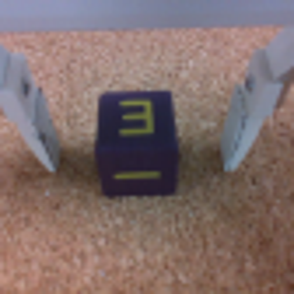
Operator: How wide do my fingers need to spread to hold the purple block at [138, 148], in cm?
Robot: 3.3 cm, roughly.
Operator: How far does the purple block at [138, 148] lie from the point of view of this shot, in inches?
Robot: Roughly 5.9 in.
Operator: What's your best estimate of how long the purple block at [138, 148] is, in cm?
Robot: I'd put the purple block at [138, 148] at 4.6 cm.
